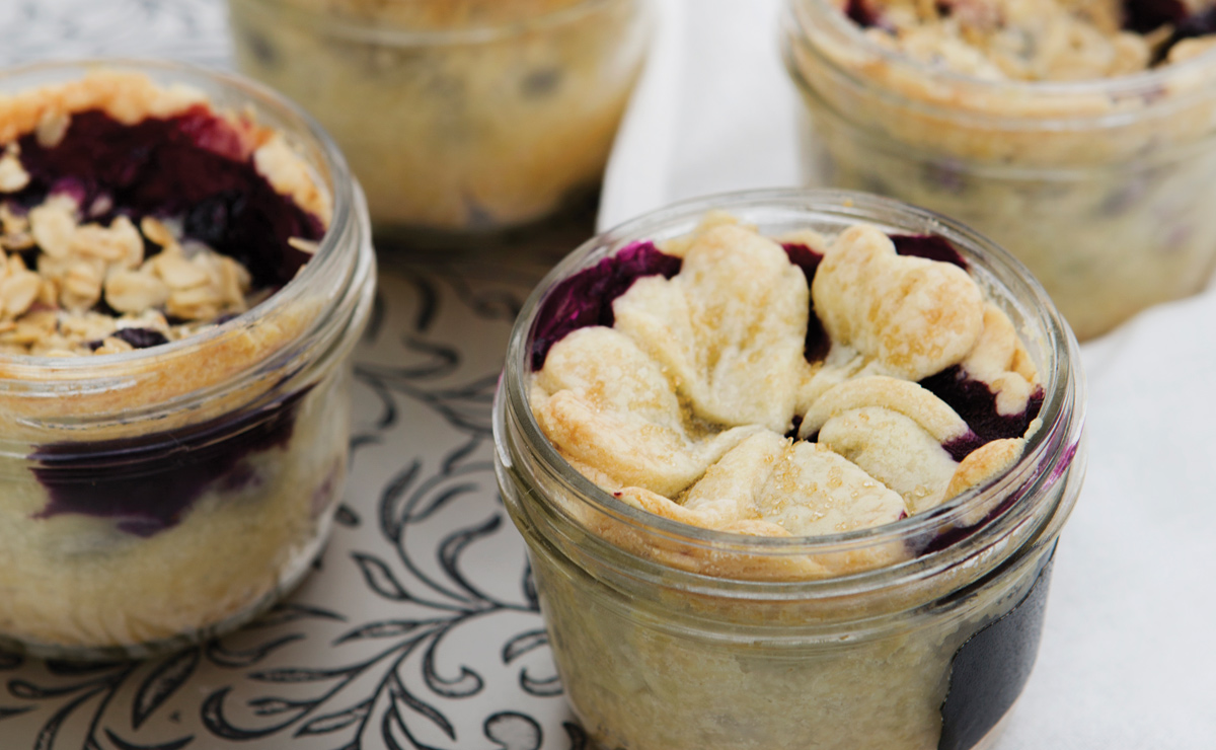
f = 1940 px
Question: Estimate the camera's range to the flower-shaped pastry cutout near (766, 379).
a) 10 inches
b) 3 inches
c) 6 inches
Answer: a

